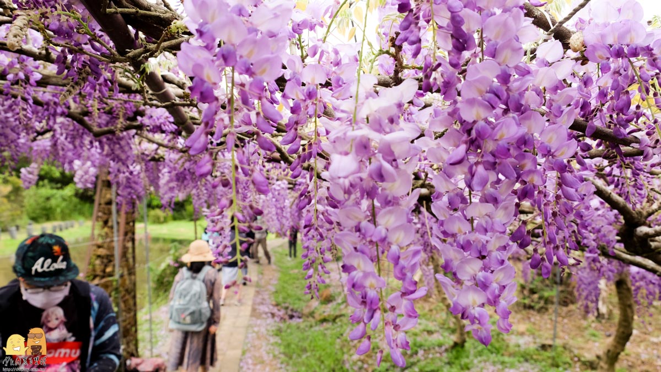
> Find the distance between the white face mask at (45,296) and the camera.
about 145.4 cm
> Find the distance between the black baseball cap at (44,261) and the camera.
about 143.8 cm
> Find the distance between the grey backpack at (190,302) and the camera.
about 243.2 cm
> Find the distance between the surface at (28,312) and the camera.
about 145.0 cm
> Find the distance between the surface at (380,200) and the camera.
about 61.5 cm
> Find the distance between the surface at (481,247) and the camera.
about 64.6 cm
